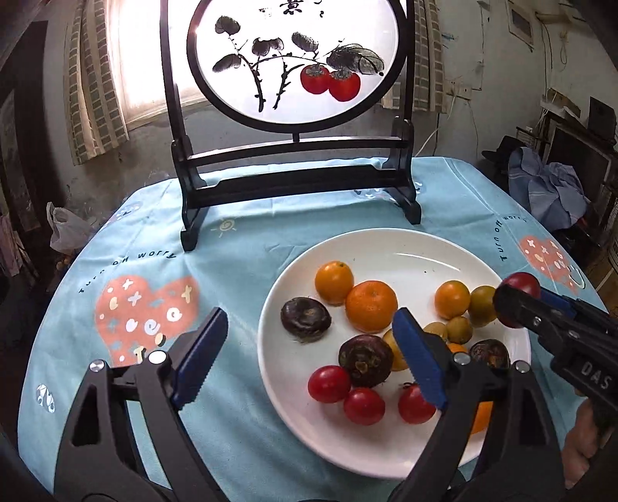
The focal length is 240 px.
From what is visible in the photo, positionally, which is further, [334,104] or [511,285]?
[334,104]

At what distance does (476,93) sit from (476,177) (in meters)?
0.809

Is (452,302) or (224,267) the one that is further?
(224,267)

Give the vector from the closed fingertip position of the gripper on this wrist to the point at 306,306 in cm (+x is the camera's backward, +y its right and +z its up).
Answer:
(-6.7, -0.1, -1.8)

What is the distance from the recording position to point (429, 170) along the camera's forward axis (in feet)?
1.572

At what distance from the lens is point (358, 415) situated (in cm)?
12.7

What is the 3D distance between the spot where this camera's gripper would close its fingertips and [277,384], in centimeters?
6.8

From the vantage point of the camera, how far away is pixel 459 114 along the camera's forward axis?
0.837 metres

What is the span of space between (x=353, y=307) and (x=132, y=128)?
3.680 ft

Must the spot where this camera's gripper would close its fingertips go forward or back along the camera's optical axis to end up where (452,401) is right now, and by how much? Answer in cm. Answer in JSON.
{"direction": "back", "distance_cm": 8.0}

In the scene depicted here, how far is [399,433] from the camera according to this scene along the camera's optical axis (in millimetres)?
125

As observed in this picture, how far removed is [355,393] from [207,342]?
107 millimetres

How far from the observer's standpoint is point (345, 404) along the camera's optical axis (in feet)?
0.436

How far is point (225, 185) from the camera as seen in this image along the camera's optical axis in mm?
340

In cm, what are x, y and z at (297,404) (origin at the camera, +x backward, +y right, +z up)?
(-14.0, -0.8, -11.3)

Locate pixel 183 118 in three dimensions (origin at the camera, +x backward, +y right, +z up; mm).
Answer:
(-767, -508, 514)

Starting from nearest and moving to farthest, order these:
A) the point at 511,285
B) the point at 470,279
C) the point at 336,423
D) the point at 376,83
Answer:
1. the point at 511,285
2. the point at 336,423
3. the point at 470,279
4. the point at 376,83

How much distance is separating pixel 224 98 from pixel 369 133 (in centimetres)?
77.2

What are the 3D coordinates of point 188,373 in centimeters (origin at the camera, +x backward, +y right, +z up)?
(-6.8, -4.3, -4.6)

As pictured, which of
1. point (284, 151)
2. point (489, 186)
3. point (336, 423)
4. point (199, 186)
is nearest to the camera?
point (336, 423)

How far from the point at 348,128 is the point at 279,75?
2.312 ft

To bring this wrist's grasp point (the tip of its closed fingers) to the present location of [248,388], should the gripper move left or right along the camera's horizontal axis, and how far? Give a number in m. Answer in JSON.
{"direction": "left", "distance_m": 0.050}

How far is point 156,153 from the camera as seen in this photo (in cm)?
82.8

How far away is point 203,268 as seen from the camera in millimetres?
265

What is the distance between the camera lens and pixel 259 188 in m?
0.351

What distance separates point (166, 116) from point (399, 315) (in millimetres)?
1060

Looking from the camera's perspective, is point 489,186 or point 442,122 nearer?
point 489,186
